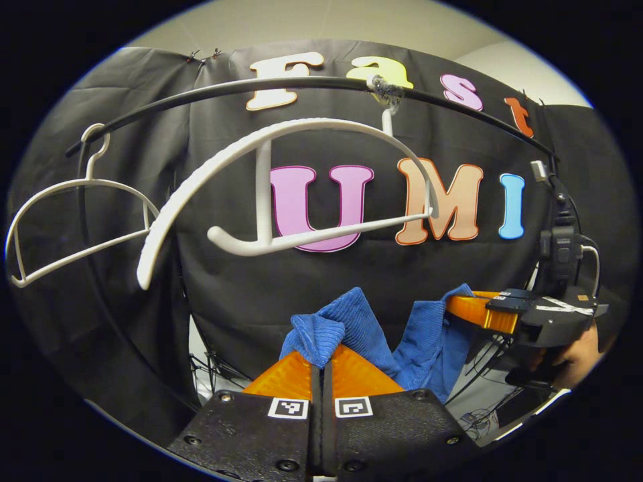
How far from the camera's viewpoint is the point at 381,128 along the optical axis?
0.549 m

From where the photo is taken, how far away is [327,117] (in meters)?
0.560

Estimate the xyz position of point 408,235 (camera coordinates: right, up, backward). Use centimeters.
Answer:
(25.1, 1.9, -58.4)

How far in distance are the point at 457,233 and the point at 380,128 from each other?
0.439 metres

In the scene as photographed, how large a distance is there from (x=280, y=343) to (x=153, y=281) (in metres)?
0.509

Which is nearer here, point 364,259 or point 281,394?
point 281,394

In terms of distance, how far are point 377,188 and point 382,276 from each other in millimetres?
302

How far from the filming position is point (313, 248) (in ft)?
2.023

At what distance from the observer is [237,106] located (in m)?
0.549

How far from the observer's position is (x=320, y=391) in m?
0.074

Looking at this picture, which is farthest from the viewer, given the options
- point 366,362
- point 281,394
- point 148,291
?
point 148,291

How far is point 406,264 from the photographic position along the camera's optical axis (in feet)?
2.039

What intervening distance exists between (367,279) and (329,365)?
55.7 cm

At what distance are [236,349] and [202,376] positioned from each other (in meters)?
0.500

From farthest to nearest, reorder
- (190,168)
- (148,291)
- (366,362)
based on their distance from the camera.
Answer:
(190,168) → (148,291) → (366,362)

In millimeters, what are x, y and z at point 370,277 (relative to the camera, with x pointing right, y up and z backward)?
(149, -127, -635)

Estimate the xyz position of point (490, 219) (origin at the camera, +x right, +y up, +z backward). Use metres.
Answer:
(0.584, 0.088, -0.566)

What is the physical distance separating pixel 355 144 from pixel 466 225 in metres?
0.448

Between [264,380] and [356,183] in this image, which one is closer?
[264,380]

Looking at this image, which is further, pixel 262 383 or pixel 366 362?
pixel 366 362

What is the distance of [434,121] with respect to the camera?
0.526 meters

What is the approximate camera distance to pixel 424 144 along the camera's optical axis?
0.534 m

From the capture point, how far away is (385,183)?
56.7cm
